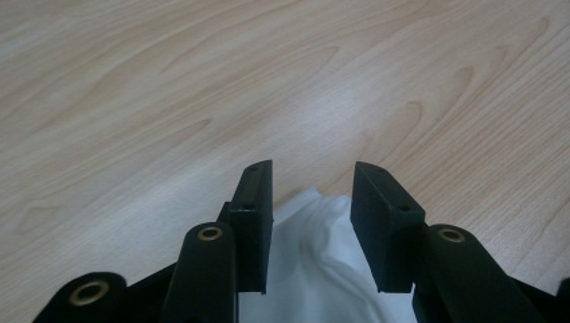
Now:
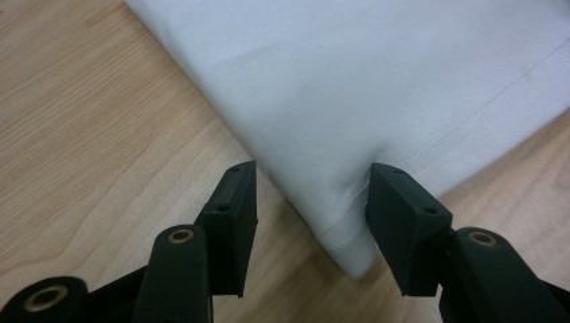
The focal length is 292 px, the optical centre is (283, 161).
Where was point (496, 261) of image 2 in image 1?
on the gripper
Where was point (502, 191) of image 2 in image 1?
out of view
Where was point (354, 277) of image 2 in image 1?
out of view
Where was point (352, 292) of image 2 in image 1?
out of view
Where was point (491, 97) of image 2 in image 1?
out of view
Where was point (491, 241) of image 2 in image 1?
on the gripper
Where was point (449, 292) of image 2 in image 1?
on the gripper
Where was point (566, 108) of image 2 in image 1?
out of view
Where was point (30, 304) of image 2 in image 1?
on the gripper
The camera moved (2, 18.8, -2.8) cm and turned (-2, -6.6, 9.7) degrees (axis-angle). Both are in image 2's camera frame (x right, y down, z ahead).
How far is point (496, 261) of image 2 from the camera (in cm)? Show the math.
In image 1: it moves with the camera, so can't triangulate
Depth ≈ 5.7 cm
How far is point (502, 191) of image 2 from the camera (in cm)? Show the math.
In image 1: out of view, so can't triangulate
Depth ≈ 11.2 cm
